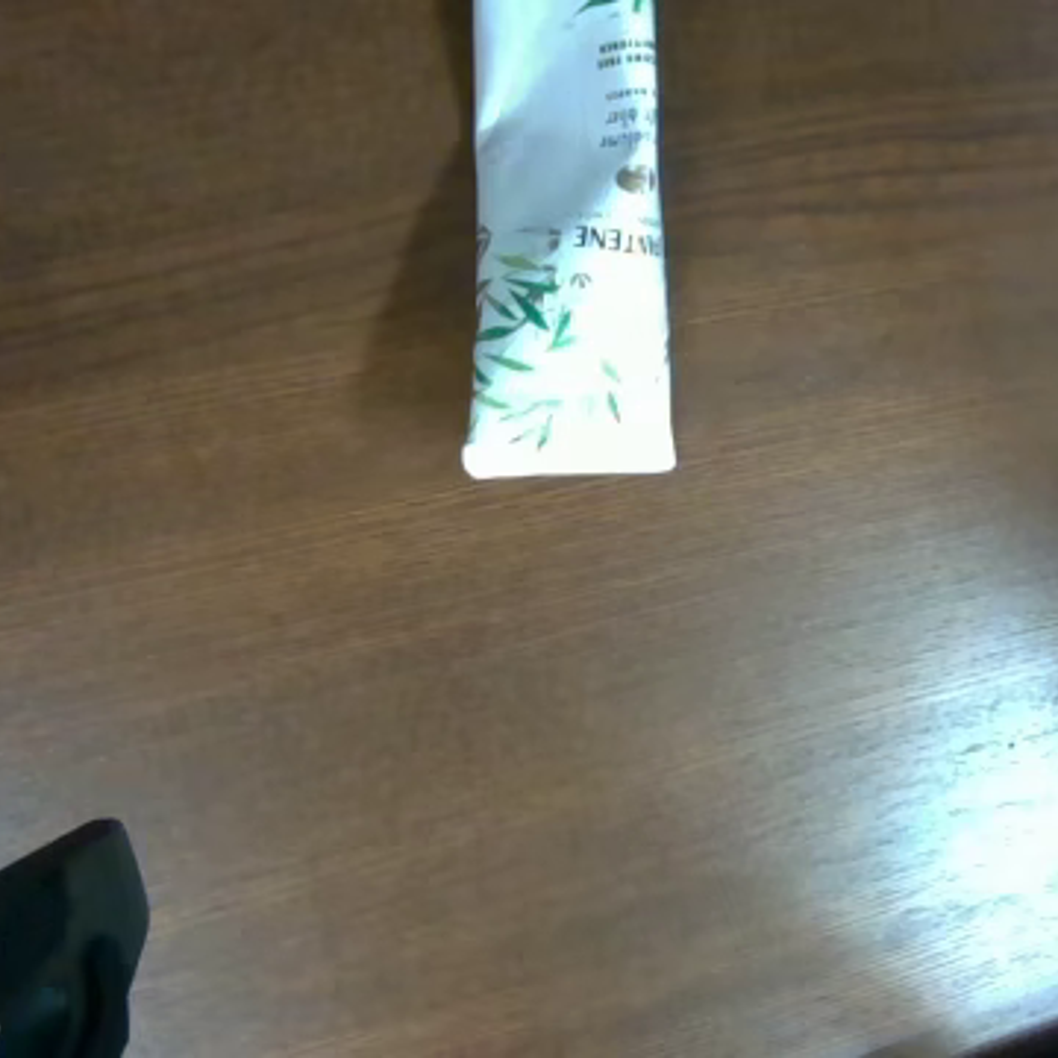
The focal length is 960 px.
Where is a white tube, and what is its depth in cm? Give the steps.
Location: (574, 307)
Edges: (480, 239), (662, 239)
Apparent span = 662 - 480 = 182 px
Physical span ~ 5.3 cm
Depth = focal length * physical span / apparent span = 960 * 5.3 / 182 = 28.0 cm
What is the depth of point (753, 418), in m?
0.320
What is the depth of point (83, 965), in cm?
8.5
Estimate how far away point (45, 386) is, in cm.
27.2
